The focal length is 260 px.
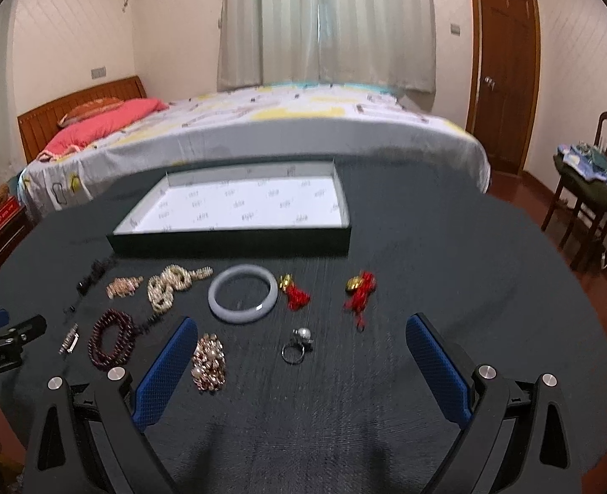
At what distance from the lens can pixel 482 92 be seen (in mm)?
1447

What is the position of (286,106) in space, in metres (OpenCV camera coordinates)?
(-0.058, -0.480, 0.788)

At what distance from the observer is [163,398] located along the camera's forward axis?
0.070 m

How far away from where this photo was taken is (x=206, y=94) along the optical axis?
69.83 inches

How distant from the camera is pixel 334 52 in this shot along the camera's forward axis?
4.740 ft

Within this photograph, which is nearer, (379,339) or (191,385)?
(191,385)

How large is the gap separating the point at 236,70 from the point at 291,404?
2107mm

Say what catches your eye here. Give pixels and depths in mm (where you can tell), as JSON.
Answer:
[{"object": "pale grey round bangle", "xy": [243, 299]}, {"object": "dark cloth table", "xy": [446, 267], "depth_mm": 264}, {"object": "shallow white-lined tray", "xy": [231, 245], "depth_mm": 286}]

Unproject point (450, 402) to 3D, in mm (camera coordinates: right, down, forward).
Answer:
(48, 51, 63)

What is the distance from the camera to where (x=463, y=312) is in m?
0.212

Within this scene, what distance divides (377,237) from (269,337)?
0.602 ft

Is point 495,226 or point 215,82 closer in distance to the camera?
point 495,226

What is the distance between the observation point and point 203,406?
0.519 feet

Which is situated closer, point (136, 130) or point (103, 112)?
point (136, 130)

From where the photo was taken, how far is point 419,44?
4.311 feet

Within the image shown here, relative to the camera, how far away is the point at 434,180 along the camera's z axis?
0.466m

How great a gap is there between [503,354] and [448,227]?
204 millimetres

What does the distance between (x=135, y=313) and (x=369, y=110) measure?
772 millimetres
